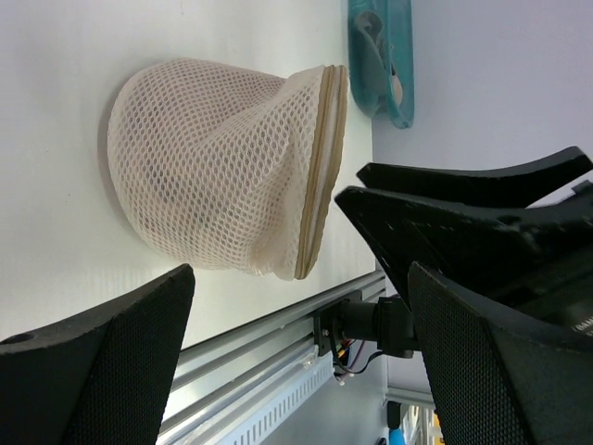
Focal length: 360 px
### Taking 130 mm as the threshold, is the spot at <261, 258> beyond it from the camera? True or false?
true

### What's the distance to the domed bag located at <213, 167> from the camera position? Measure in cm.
22.4 cm or so.

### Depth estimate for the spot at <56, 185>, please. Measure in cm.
Depth: 22.4 cm.

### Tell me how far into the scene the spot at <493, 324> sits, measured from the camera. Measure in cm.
I'd say 8.4 cm.

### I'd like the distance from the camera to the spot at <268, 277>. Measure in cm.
The depth is 43.6 cm.

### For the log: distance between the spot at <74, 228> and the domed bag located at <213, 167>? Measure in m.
That's roughly 0.101 m.

